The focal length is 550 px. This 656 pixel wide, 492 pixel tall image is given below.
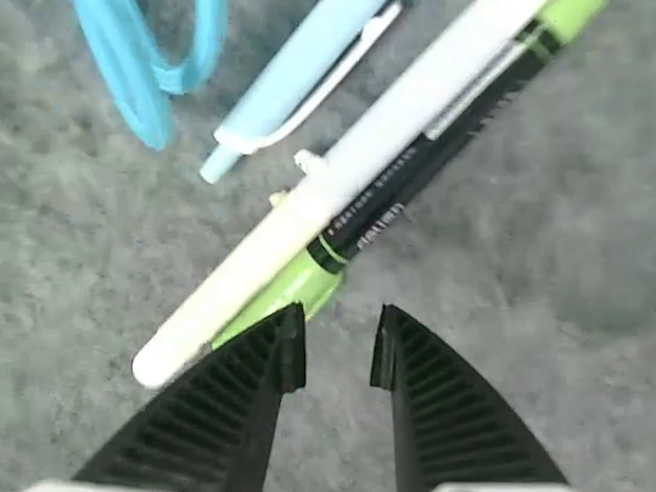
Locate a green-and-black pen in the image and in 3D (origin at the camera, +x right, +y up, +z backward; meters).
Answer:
[474, 95], at (0.033, 0.034, -0.122)

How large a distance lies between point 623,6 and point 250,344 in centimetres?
11.2

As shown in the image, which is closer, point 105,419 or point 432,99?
point 432,99

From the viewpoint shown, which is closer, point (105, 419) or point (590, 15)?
point (590, 15)

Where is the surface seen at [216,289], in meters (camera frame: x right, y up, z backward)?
(-0.028, -0.011, -0.141)

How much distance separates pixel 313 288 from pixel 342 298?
1.4 centimetres

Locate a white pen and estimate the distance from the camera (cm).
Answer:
(364, 157), 12.7 cm

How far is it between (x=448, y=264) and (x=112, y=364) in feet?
0.329

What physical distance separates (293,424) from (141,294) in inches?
2.34

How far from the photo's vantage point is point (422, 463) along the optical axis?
0.278 feet

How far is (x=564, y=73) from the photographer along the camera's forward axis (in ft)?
0.419

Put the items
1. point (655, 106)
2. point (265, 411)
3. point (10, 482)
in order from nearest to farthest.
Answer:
1. point (265, 411)
2. point (655, 106)
3. point (10, 482)

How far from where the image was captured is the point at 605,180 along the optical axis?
13.7 centimetres

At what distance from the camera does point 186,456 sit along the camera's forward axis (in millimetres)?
85

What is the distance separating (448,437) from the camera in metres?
0.090

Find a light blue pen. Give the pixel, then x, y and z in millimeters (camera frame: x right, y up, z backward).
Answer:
[317,60], at (-2, 42, -123)

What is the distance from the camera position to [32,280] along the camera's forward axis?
6.00 inches

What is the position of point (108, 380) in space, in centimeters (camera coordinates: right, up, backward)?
(-6.4, -3.9, -16.5)

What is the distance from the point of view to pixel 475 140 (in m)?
0.134

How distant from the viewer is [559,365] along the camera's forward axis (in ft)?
0.512
